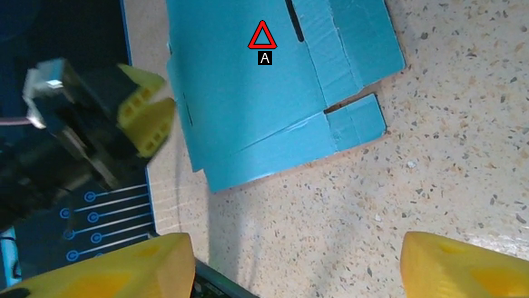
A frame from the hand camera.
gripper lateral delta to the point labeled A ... Left: 23 millimeters.
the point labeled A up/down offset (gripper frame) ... Up: 14 millimeters.
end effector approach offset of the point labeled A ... 189 millimeters.
